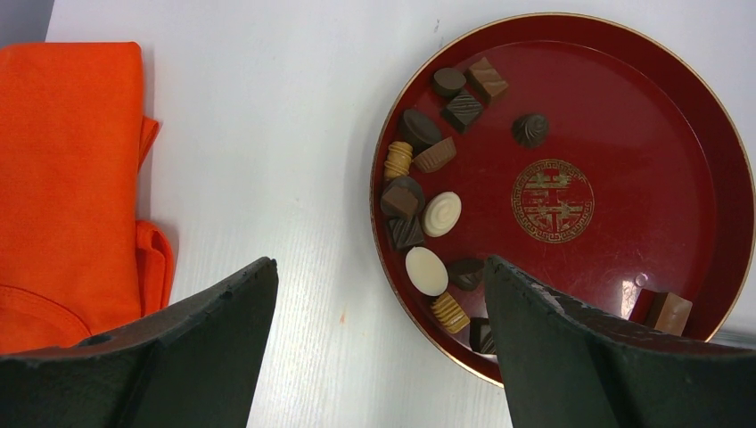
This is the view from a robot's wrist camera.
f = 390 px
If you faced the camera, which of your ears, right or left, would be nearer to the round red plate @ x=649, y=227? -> Left
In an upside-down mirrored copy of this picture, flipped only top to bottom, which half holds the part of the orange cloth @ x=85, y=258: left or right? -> Left
